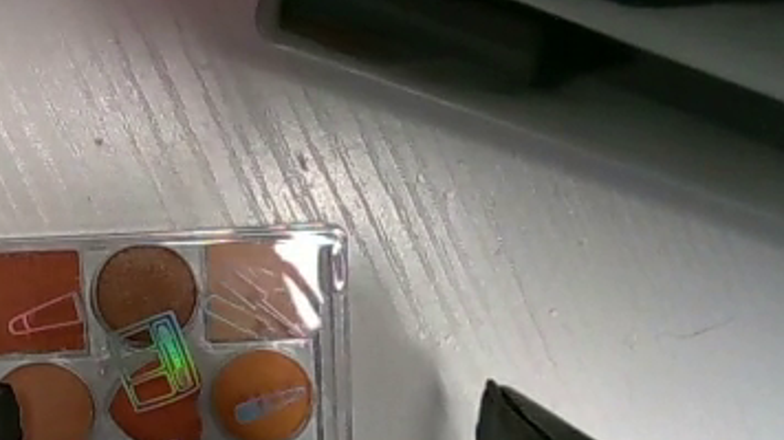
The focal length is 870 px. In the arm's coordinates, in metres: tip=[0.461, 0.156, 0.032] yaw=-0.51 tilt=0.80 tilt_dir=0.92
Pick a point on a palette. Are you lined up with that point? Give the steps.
Palette: pixel (177, 372)
Going straight down, the gripper lands at: (238, 388)
Error right in the picture ≈ -0.012 m
Error up in the picture ≈ 0.003 m
Picture right, in the arm's axes = (cos(yaw), sin(yaw)) = (cos(-0.51), sin(-0.51)) = (0.873, -0.488)
Picture up, in the arm's axes = (-sin(yaw), cos(yaw)) = (0.488, 0.873)
Move = error right * picture right + error up * picture up = -0.012 * (0.873, -0.488) + 0.003 * (0.488, 0.873) = (-0.009, 0.008) m
New position = tip + move = (0.461, 0.156) + (-0.009, 0.008) = (0.452, 0.164) m
Distance to move = sqrt((-0.009)^2 + 0.008^2) = 0.012 m
Lined up (within 0.02 m)? 0.012 < 0.02, so yes
